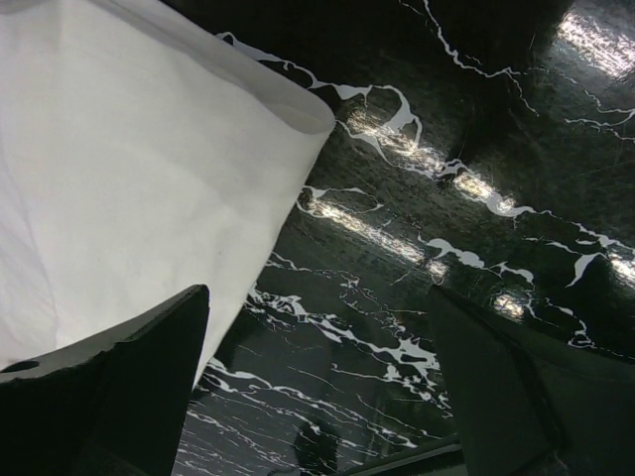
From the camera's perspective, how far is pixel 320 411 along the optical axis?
35.8 cm

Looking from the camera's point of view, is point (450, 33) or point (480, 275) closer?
point (450, 33)

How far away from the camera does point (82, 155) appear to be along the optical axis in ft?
0.674

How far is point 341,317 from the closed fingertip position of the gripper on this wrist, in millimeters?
101

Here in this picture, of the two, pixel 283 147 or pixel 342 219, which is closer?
pixel 283 147

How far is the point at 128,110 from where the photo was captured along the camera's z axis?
17.6 cm

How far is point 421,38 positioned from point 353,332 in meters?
0.179

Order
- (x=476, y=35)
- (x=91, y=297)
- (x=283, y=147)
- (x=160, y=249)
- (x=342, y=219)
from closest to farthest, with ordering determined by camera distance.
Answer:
1. (x=476, y=35)
2. (x=283, y=147)
3. (x=342, y=219)
4. (x=160, y=249)
5. (x=91, y=297)

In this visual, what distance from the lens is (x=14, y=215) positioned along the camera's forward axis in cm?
26.6

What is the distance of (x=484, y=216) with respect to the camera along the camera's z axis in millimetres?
165

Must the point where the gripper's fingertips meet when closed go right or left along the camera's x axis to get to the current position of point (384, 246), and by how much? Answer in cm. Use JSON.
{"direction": "right", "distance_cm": 3.3}

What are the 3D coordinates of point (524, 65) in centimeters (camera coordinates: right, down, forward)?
(6.4, -5.6, 12.2)

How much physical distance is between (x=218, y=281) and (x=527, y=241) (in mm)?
177

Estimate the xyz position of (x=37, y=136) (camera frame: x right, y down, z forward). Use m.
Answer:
(-0.152, -0.057, 0.205)

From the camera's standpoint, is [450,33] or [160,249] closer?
[450,33]

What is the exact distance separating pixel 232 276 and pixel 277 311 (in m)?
0.041

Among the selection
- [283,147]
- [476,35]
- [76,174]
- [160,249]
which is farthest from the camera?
[160,249]

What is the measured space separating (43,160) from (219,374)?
231 mm

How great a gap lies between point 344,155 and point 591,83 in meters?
0.087

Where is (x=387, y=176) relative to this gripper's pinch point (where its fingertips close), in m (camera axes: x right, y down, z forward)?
(0.030, -0.047, 0.015)

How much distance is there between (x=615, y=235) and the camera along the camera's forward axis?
15.4cm

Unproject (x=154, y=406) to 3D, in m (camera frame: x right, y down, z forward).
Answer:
(-0.044, 0.043, 0.100)

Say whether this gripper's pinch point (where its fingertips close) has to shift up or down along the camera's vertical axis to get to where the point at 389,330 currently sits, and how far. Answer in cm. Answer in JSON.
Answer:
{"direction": "down", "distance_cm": 3.5}

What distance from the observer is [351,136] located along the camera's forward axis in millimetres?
156

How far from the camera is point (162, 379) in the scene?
0.105 m

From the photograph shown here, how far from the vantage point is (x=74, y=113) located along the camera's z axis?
18.6 cm

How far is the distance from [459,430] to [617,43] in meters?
0.124
